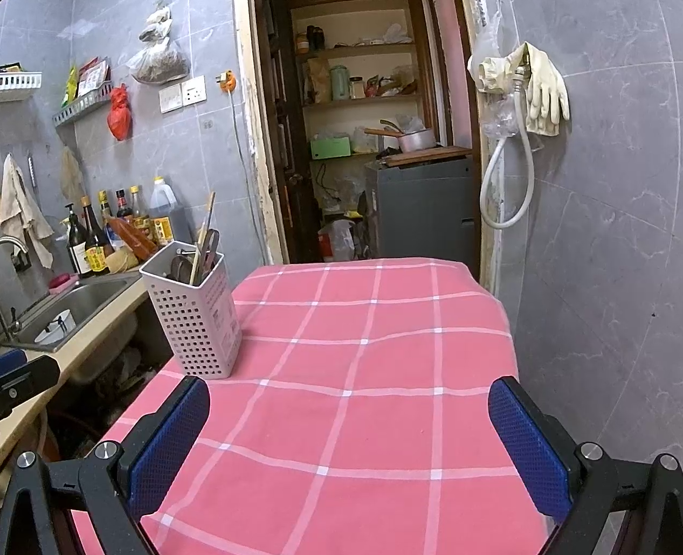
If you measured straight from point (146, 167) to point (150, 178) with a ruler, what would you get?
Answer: They're about 4.2 cm apart.
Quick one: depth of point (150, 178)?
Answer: Its depth is about 97.4 cm.
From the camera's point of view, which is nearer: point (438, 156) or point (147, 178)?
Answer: Point (147, 178) is the nearer one.
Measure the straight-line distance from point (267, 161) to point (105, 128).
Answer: Roughly 66.9 cm.
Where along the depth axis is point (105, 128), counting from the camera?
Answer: Point (105, 128) sits about 89.8 cm away.
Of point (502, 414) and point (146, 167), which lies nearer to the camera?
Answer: Looks like point (502, 414).
